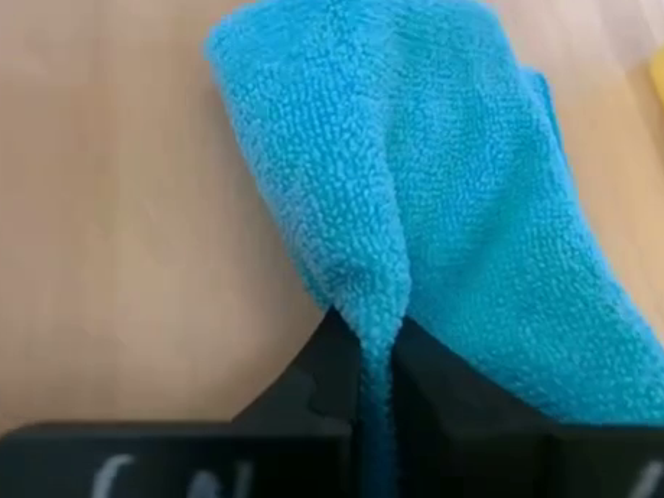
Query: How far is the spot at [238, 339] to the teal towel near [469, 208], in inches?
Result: 2.7 in
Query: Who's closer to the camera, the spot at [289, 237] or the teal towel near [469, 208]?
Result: the spot at [289, 237]
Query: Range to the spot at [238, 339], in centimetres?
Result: 9.3 cm
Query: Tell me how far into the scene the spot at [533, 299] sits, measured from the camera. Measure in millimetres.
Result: 112 mm
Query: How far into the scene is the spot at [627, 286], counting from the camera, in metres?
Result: 0.162 m
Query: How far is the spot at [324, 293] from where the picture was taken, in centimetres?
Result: 10.2 cm
